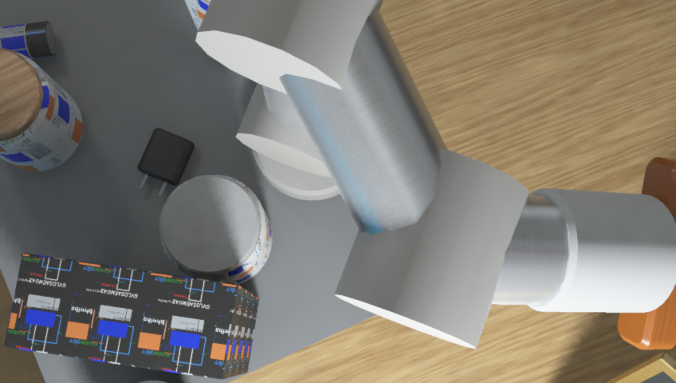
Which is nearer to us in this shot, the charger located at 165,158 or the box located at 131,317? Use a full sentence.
From the camera's viewpoint, the closer of the charger located at 165,158 and the box located at 131,317 is the box.
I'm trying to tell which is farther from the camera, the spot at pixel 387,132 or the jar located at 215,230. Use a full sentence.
Of the spot at pixel 387,132 and the jar located at 215,230, the more distant from the viewpoint is the jar located at 215,230.
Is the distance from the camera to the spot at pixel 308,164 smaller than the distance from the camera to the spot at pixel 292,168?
yes
